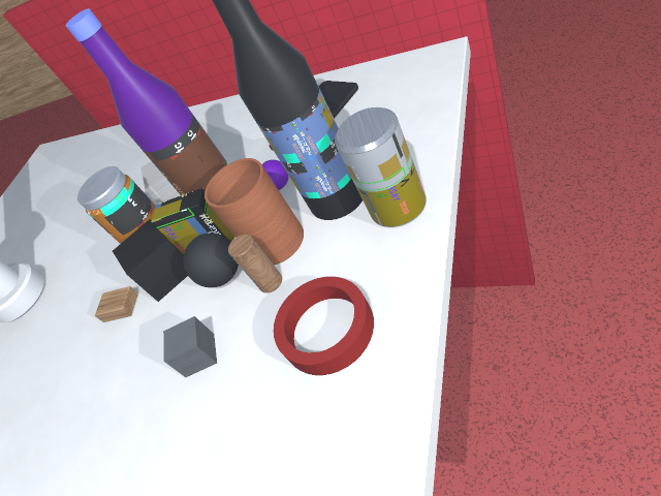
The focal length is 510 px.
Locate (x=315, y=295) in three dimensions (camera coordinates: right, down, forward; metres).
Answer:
(-0.017, 0.050, 0.545)

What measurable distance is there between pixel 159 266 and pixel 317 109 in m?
0.282

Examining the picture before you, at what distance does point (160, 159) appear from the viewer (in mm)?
600

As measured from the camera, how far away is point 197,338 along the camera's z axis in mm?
538

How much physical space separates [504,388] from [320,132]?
1074 millimetres

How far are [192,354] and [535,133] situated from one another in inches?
66.62

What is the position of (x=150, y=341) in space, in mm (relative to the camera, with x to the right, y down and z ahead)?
(-222, 115, 617)

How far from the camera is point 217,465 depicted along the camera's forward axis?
18.91 inches

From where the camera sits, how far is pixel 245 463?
47.1 centimetres

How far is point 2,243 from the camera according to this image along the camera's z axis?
3.044 feet

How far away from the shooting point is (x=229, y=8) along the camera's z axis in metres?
0.449

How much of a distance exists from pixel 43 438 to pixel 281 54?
513mm

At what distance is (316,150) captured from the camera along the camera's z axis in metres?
0.547

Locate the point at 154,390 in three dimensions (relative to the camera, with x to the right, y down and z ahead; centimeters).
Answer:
(-19.9, 16.0, 56.7)

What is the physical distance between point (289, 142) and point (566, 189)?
4.597 ft

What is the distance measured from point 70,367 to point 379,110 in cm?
50.0

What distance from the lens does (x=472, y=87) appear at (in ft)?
3.384

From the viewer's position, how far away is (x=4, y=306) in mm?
732
